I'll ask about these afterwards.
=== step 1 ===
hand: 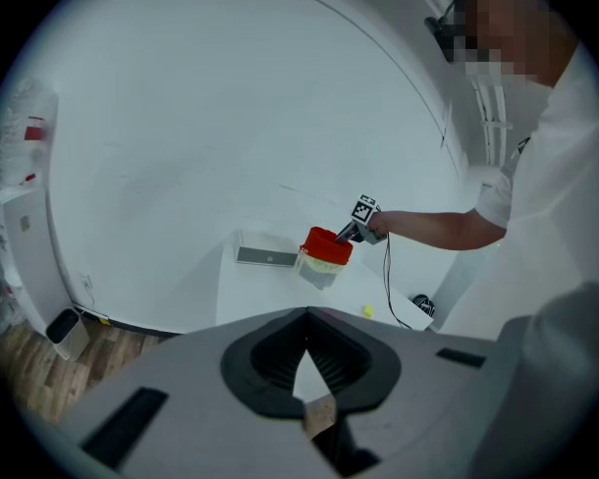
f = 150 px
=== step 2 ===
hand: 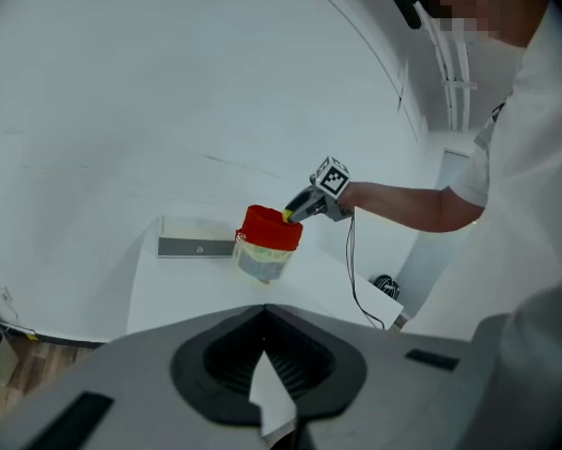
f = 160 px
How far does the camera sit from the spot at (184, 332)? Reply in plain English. Seen from the camera, the spot at (184, 332) lies at a depth of 6.3 cm.
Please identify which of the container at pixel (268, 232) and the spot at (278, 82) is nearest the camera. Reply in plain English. Of the container at pixel (268, 232) and the spot at (278, 82), the lower depth value goes to the container at pixel (268, 232).
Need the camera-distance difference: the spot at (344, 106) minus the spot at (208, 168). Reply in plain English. The spot at (344, 106) sits deeper in the scene than the spot at (208, 168), by 24.2 cm.
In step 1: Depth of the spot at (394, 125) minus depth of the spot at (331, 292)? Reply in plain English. With the spot at (331, 292) set to zero depth, the spot at (394, 125) sits at 14.7 cm.
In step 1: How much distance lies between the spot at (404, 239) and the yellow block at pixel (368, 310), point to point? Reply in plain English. The vector from the spot at (404, 239) to the yellow block at pixel (368, 310) has a length of 93.5 cm.
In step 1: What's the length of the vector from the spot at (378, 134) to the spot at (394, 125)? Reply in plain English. The distance separating the spot at (378, 134) and the spot at (394, 125) is roughly 18.1 cm.
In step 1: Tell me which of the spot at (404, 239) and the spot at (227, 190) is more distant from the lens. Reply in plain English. Of the spot at (404, 239) and the spot at (227, 190), the more distant from the viewpoint is the spot at (404, 239).
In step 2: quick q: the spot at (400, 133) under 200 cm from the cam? yes
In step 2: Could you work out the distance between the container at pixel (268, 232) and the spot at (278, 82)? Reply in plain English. Straight-line distance, the container at pixel (268, 232) to the spot at (278, 82): 58.4 cm.
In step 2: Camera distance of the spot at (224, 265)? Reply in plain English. Along the camera's viewing axis, the spot at (224, 265) is 46.4 cm out.
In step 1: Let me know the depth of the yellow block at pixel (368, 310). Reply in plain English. The z-distance from the camera to the yellow block at pixel (368, 310) is 46.9 cm.
